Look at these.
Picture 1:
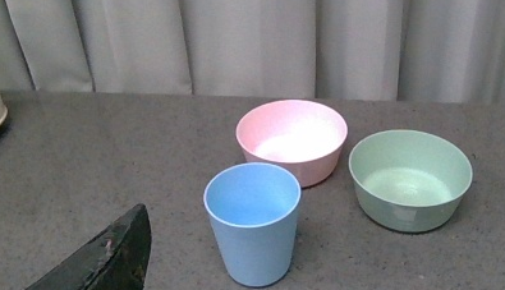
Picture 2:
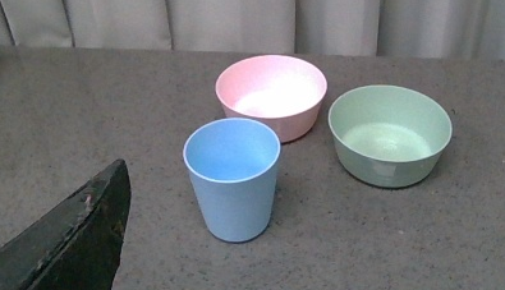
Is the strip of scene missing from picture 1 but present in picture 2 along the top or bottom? Bottom
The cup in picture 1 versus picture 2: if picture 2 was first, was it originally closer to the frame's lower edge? No
